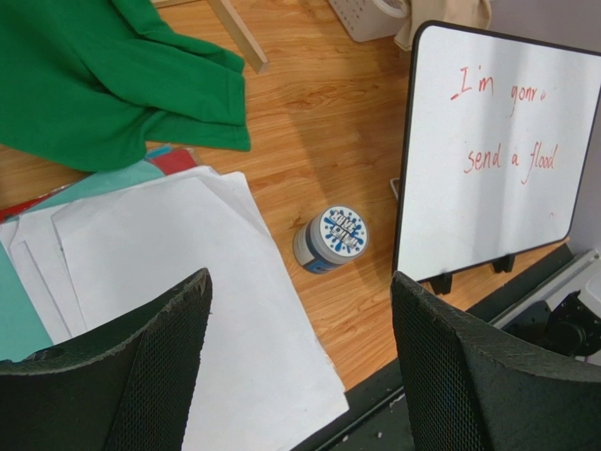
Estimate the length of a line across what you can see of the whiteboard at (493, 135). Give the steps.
Physical span ≈ 29.5 cm
Edges: (468, 267), (513, 36)
Span in pixels = √((513 - 468)² + (267 - 36)²) = 235 px
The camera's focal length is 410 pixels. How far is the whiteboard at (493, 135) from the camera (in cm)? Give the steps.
Distance from the camera = focal length × physical span / span in pixels = 410 × 29.5 / 235 = 51.5 cm
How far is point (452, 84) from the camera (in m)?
0.451
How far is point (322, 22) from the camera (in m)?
0.652
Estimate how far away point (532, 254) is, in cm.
68.3
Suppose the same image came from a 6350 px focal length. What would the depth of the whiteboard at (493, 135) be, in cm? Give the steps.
Distance from the camera = focal length × physical span / span in pixels = 6350 × 29.5 / 235 = 797.1 cm
